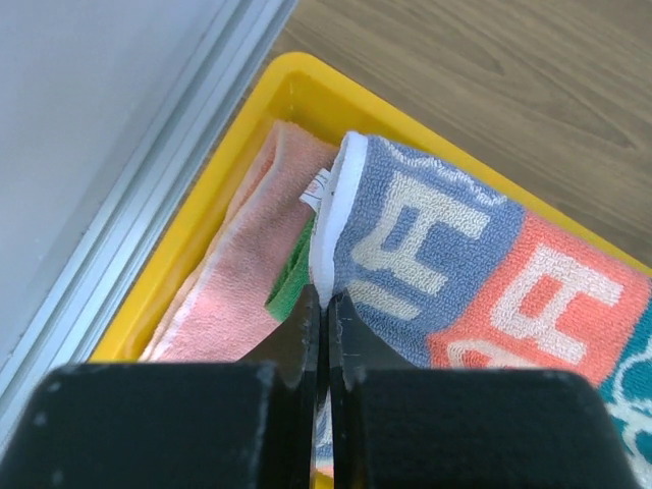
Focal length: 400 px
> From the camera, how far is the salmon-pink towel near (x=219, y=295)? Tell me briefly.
The salmon-pink towel near (x=219, y=295) is at a depth of 0.243 m.
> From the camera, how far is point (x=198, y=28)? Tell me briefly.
Point (x=198, y=28) is at a depth of 0.276 m.
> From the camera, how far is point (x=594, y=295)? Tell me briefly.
Point (x=594, y=295) is at a depth of 0.180 m.
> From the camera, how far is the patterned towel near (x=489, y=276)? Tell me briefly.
The patterned towel near (x=489, y=276) is at a depth of 0.168 m.
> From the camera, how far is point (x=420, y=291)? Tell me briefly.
Point (x=420, y=291) is at a depth of 0.162 m.
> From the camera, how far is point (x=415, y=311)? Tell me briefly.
Point (x=415, y=311) is at a depth of 0.163 m.
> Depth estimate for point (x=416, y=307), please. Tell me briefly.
From the lens, point (x=416, y=307) is about 0.163 m away.
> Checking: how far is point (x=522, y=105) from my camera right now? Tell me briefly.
The camera sees point (x=522, y=105) at a depth of 0.301 m.
